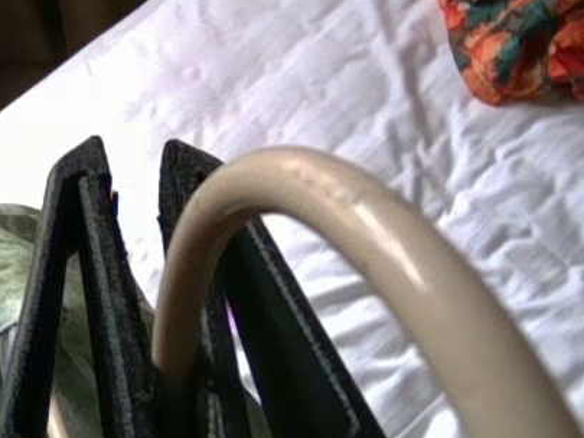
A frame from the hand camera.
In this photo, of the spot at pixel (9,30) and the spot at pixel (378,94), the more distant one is the spot at pixel (9,30).
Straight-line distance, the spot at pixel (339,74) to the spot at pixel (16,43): 45.9 inches.
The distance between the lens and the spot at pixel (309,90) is 40.6 inches.
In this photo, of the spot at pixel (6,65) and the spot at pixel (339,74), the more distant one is the spot at pixel (6,65).
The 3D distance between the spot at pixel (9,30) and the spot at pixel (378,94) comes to 47.1 inches.
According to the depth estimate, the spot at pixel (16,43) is 77.7 inches from the camera.
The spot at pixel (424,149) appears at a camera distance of 38.7 inches.
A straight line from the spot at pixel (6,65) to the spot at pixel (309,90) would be 46.7 inches long.
